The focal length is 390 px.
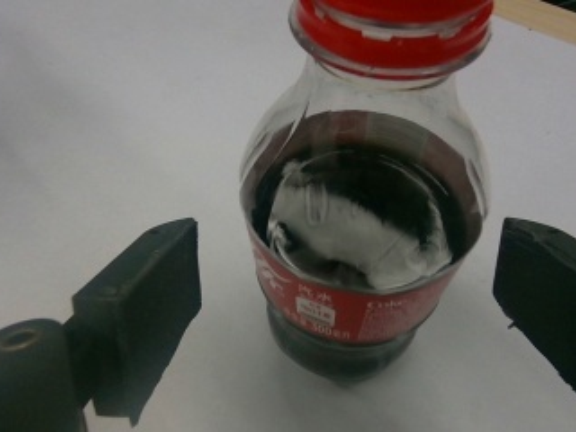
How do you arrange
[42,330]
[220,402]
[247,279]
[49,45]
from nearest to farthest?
[42,330], [220,402], [247,279], [49,45]

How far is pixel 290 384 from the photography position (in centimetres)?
17.2

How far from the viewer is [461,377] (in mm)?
169

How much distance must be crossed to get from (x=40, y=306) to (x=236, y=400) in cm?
11.1

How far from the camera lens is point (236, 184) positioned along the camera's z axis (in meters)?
0.242

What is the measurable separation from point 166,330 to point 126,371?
1.5 cm

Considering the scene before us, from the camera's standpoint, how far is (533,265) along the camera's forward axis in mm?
81

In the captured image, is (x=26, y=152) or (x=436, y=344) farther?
(x=26, y=152)

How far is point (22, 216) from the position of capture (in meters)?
0.237

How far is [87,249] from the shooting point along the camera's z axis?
220 mm

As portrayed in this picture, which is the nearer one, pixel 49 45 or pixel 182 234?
pixel 182 234

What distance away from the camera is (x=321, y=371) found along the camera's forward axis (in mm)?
161

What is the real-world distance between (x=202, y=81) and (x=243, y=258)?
0.162 metres

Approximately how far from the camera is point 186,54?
1.073 ft

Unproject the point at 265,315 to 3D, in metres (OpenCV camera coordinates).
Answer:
(-0.011, 0.049, 0.191)

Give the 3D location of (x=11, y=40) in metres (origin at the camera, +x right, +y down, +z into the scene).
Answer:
(-0.238, -0.152, 0.351)

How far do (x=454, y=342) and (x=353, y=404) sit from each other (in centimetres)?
5.5

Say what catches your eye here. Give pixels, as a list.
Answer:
- bottle (364,224)
